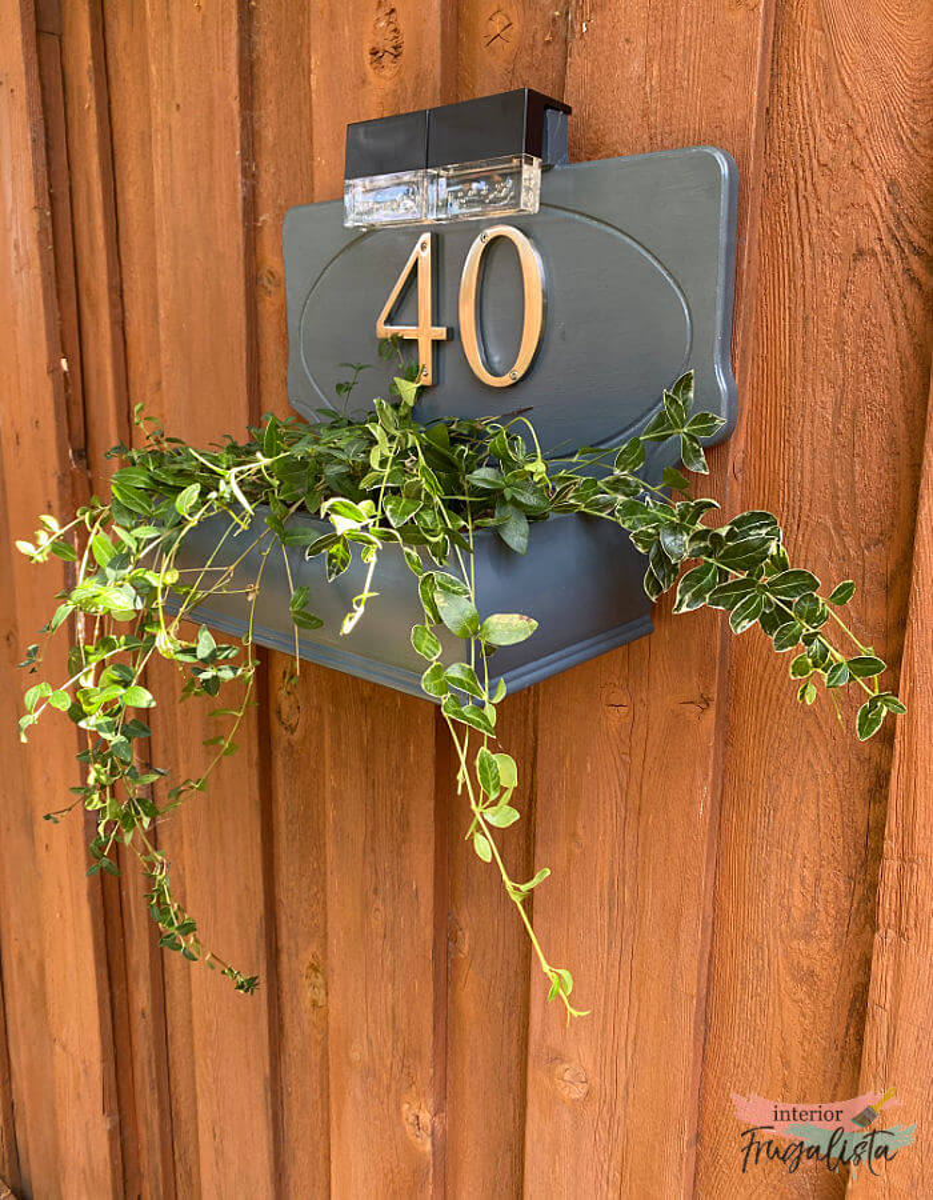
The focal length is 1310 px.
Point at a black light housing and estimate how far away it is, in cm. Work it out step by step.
Position in the image: (453, 160)
Endpoints: (344, 187), (565, 131)
Size in the image = √((565 − 344)² + (187 − 131)²) = 228 px
True size ≈ 15.0 cm
Depth = focal length × true size ÷ size in the image = 1310 × 15.0 ÷ 228 = 86.2 cm
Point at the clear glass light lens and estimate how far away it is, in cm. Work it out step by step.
Position in the image: (445, 192)
Endpoints: (344, 206), (540, 182)
Size in the image = √((540 − 344)² + (206 − 182)²) = 197 px
True size ≈ 13.2 cm
Depth = focal length × true size ÷ size in the image = 1310 × 13.2 ÷ 197 = 87.8 cm
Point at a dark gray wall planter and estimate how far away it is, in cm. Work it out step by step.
Position in the image: (573, 391)
Endpoints: (321, 663), (697, 147)
Size in the image = √((697 − 321)² + (663 − 147)²) = 638 px
True size ≈ 39.3 cm
Depth = focal length × true size ÷ size in the image = 1310 × 39.3 ÷ 638 = 80.7 cm
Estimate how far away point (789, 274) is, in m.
0.786
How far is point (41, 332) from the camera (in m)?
1.239
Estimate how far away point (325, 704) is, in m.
1.070
